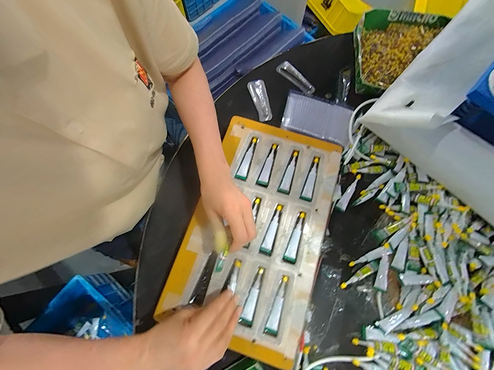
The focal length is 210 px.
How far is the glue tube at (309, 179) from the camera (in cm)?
38.8
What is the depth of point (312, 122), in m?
0.423
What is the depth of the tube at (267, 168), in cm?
39.3
